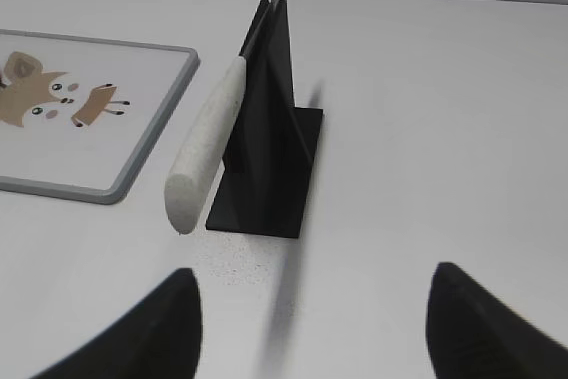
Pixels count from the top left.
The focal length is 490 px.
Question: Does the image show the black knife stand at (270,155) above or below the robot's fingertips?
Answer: Above.

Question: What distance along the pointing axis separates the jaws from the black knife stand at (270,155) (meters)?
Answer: 0.279 meters.

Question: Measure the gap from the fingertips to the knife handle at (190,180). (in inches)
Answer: 5.8 inches.

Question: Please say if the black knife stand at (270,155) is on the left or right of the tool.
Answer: Left.

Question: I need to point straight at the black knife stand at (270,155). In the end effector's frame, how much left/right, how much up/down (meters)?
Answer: 0.033 meters to the left and 0.056 meters down.

